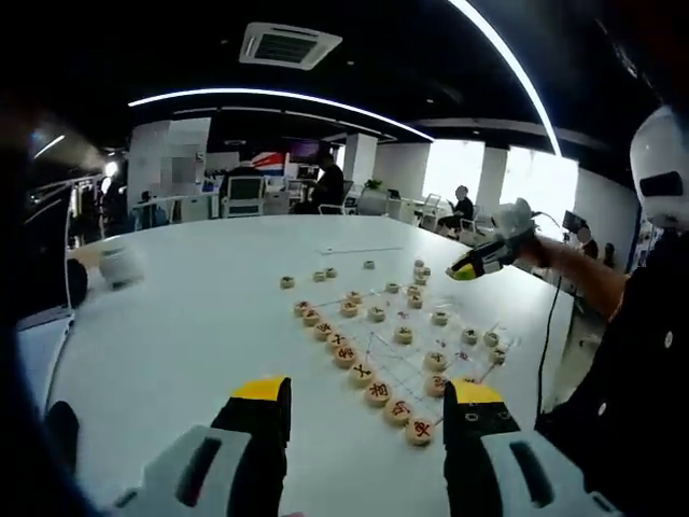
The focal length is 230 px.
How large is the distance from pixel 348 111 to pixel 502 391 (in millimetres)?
5473

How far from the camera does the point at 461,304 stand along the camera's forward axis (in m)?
0.428

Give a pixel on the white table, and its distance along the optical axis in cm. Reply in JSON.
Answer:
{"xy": [183, 323], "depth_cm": 24.8}

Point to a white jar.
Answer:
(121, 265)

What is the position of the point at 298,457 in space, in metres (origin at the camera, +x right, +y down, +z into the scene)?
(-0.050, 0.144, 0.136)

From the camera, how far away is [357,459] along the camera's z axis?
14.3cm

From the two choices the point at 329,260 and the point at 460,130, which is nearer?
the point at 329,260

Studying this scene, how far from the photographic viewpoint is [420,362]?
265 mm

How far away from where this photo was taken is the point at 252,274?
0.424 m

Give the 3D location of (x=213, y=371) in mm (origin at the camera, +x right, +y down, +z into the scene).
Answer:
(-162, 102, 196)

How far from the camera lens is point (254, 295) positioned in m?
0.353

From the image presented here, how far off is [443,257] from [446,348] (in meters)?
0.486

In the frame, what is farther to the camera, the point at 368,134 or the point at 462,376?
the point at 368,134

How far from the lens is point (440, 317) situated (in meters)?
0.351

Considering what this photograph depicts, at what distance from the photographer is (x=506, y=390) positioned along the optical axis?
0.718 ft

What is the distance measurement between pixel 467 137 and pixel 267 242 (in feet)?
16.828

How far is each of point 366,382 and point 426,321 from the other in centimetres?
17.4

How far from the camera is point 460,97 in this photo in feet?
8.364
